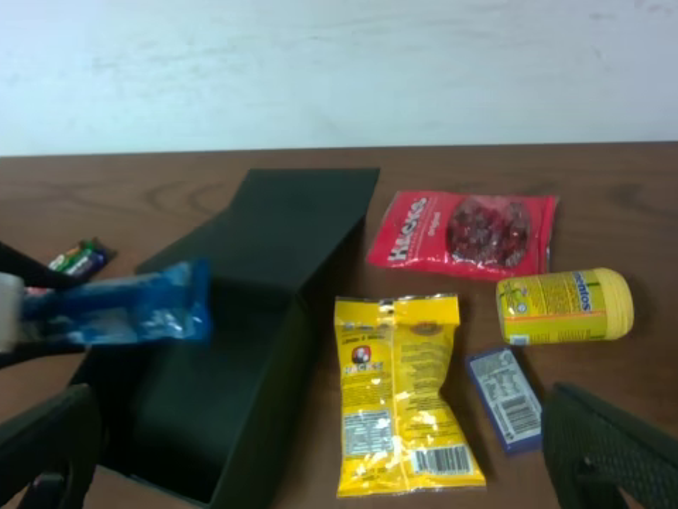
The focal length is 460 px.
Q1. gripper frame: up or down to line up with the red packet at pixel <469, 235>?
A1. down

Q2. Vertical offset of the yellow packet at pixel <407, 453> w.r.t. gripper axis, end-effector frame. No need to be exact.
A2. 21 centimeters down

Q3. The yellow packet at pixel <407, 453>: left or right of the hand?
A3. right

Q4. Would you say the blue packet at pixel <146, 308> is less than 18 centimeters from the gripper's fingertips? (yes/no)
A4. no

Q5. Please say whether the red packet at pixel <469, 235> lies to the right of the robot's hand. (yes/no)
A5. yes

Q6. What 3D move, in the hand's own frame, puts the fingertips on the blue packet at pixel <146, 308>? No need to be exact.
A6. 12 centimeters left, 10 centimeters down, 20 centimeters forward

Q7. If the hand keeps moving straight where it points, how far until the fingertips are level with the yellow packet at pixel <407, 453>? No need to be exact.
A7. 18 centimeters

